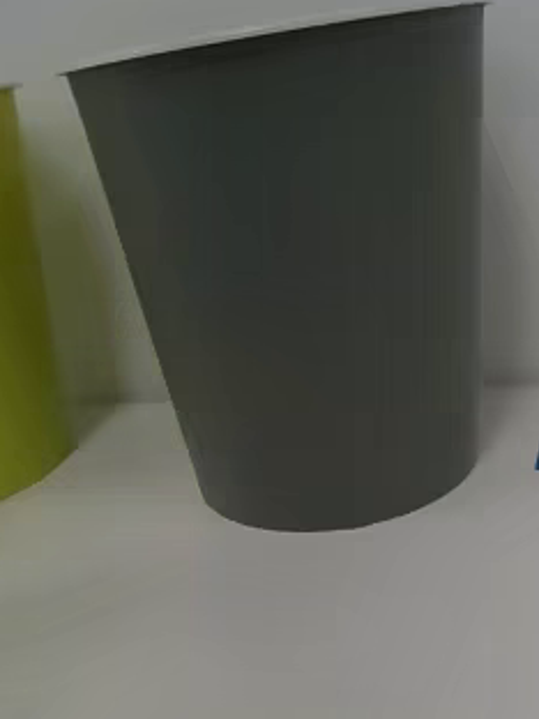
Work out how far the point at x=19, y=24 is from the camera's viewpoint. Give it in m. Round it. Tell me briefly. The depth is 0.58 meters.
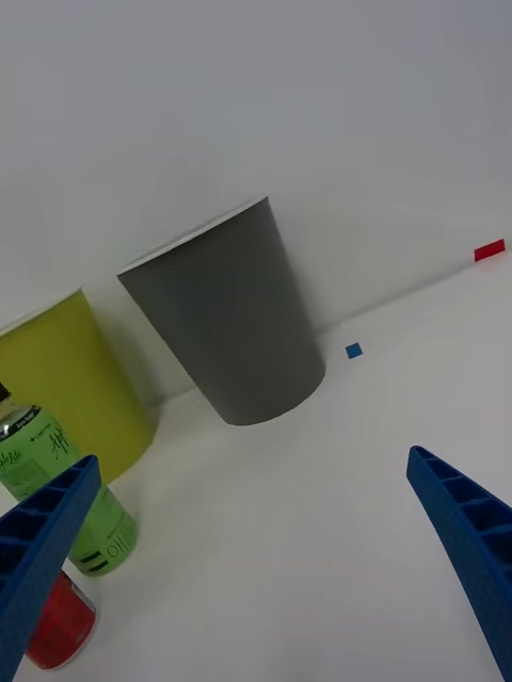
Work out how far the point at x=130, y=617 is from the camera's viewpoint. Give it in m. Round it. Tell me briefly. The depth is 0.33 meters.
